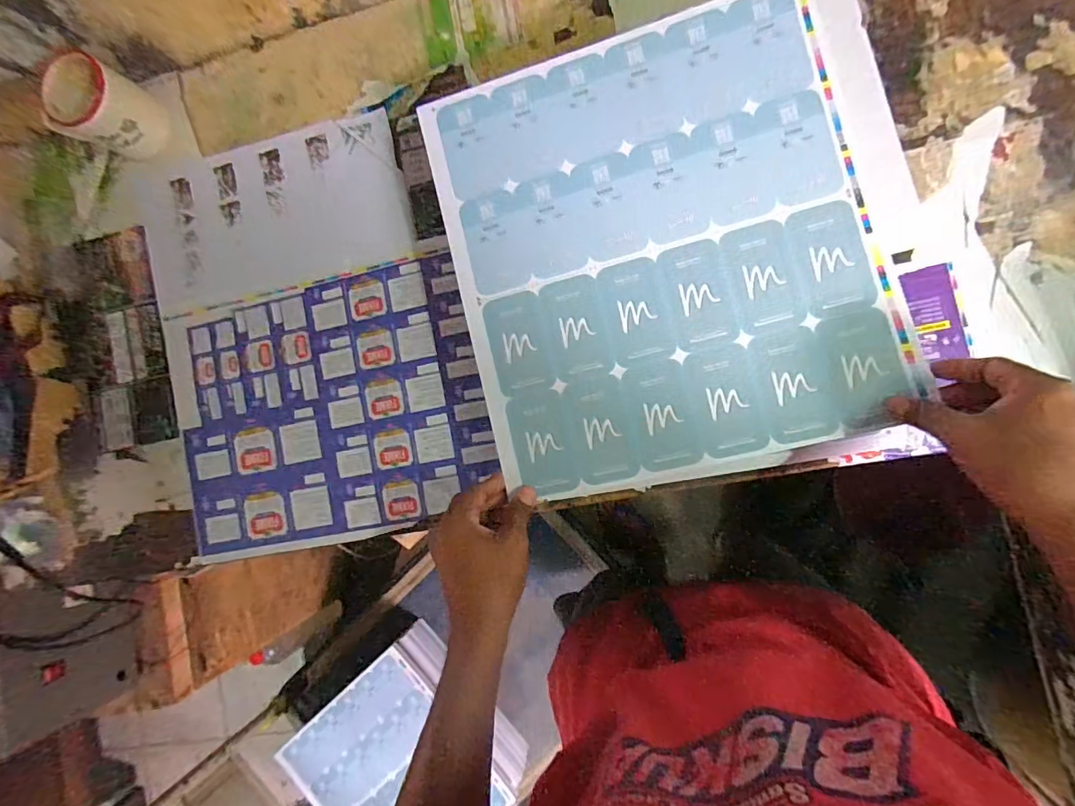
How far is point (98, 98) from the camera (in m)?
0.529
